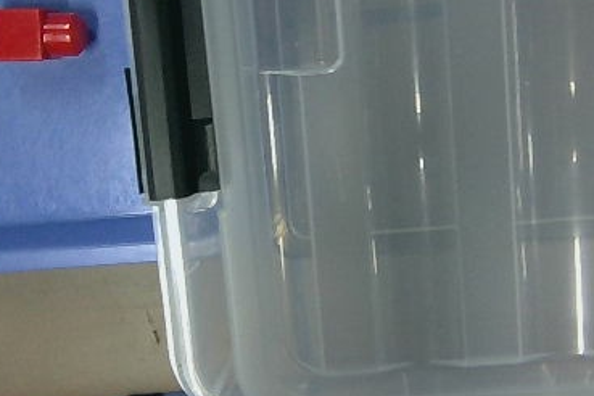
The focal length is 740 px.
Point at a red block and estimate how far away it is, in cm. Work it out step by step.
Pixel: (12, 33)
Edge pixels: (33, 8), (33, 60)
Size in pixels = 60 − 8 = 52 px
True size ≈ 3.1 cm
Depth = focal length × true size / size in pixels = 740 × 3.1 / 52 = 44.1 cm
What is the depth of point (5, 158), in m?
0.485
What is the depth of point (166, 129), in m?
0.305
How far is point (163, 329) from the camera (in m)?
0.500
